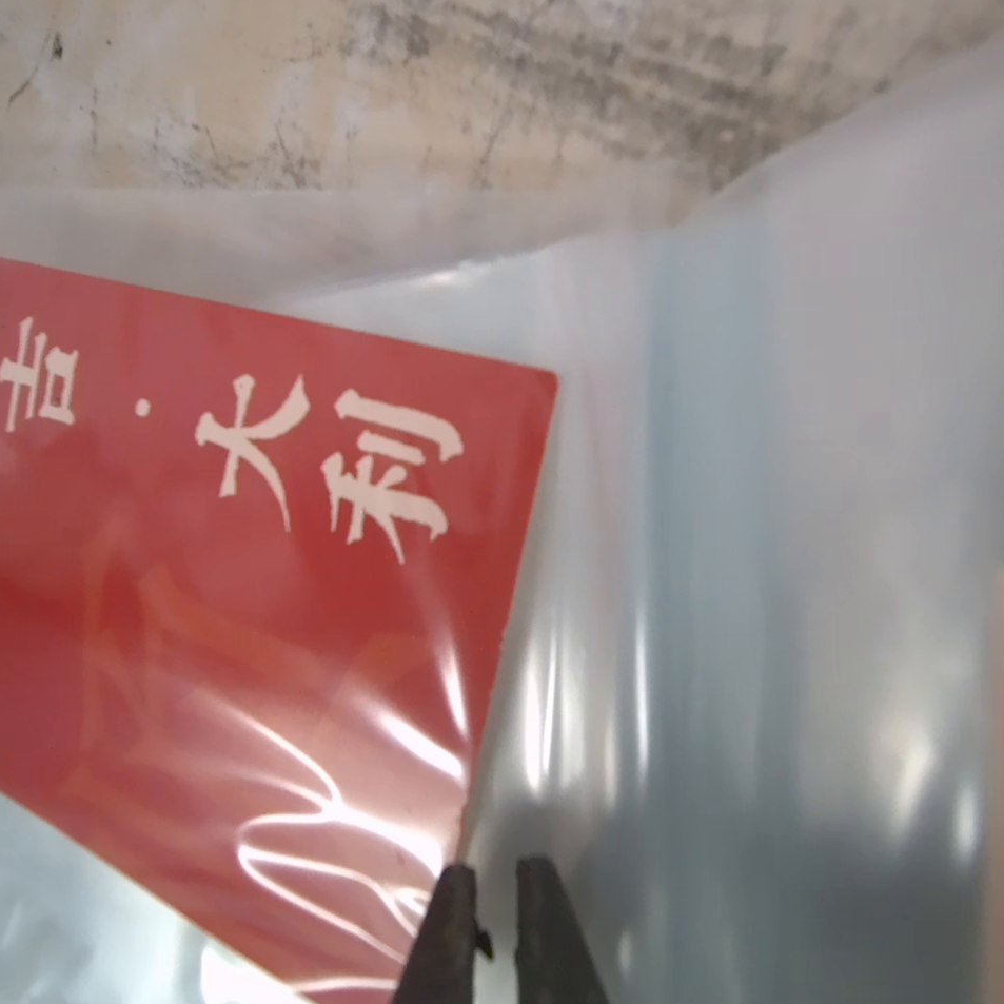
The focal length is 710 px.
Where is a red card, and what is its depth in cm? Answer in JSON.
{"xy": [193, 509], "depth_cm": 11.5}
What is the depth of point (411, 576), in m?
0.100
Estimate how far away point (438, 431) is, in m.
0.099
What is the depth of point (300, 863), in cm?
10.7
